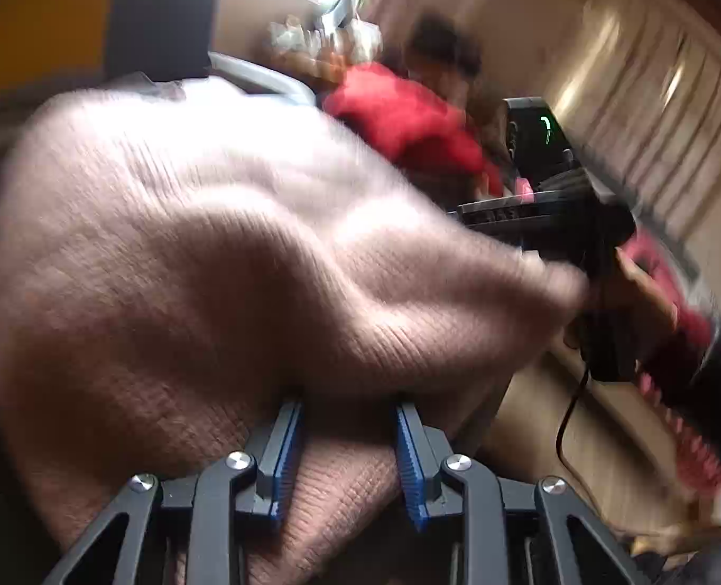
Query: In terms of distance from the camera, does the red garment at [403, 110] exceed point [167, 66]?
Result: Nope
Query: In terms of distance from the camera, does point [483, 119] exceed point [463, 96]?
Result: Yep
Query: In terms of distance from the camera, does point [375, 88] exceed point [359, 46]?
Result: Nope
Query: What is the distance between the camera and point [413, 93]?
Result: 45.6 cm
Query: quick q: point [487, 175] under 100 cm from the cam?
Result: Yep
